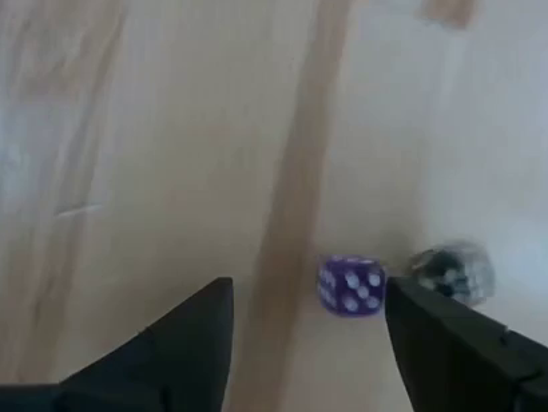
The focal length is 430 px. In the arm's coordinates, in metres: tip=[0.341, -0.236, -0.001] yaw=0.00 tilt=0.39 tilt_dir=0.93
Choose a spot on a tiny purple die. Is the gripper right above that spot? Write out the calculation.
Tiny purple die: at (350, 286)
Going straight down, the gripper lands at: (309, 292)
Offset right in the picture: about 0.008 m
Offset up in the picture: about 0.002 m
Picture right, in the arm's axes = (cos(yaw), sin(yaw)) = (cos(0.00), sin(0.00)) = (1.000, 0.000)
Picture up, in the arm's axes = (-sin(yaw), cos(yaw)) = (0.000, 1.000)
Move = offset right * picture right + offset up * picture up = 0.008 * (1.000, 0.000) + 0.002 * (0.000, 1.000) = (0.008, 0.002) m
Goal = tip + move = (0.341, -0.236) + (0.008, 0.002) = (0.349, -0.234) m
Length of the move = sqrt(0.008^2 + 0.002^2) = 0.008 m
Lined up (within 0.02 m)? 0.008 < 0.02, so yes
